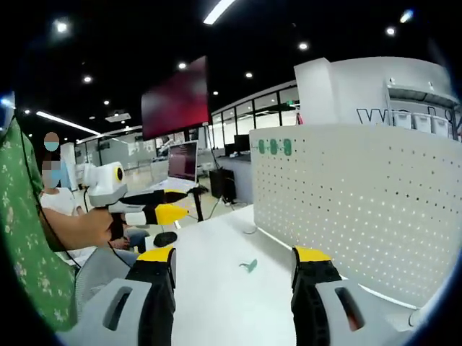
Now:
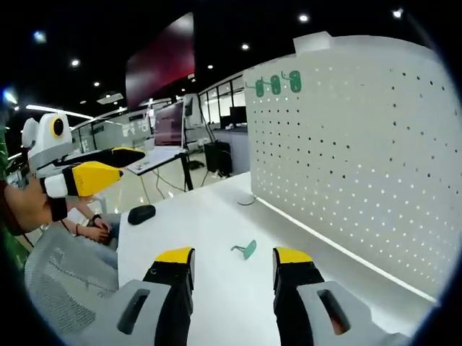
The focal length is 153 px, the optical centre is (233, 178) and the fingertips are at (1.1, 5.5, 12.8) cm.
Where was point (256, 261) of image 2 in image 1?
[257, 274]
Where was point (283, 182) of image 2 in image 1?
[278, 218]
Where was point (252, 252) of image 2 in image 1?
[254, 267]
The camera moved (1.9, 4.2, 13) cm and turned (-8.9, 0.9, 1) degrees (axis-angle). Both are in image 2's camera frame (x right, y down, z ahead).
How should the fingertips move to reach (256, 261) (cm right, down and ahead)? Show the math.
In image 1: (257, 274)
Lens distortion: too large to triangulate
Depth: about 25.5 cm
Right of the camera: about 4.3 cm
Down from the camera: about 15.6 cm
From the fingertips = (right, down, depth) - fingertips = (4.3, 15.6, 25.5) - (1.1, 5.5, 12.8) = (3.2, 10.1, 12.7) cm
Between the fingers? no
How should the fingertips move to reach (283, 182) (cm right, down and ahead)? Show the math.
In image 1: (278, 218)
Lens distortion: too large to triangulate
Depth: about 34.3 cm
Right of the camera: about 11.6 cm
Down from the camera: about 0.8 cm
From the fingertips = (right, down, depth) - fingertips = (11.6, 0.8, 34.3) - (1.1, 5.5, 12.8) = (10.5, -4.7, 21.5) cm
Between the fingers? no
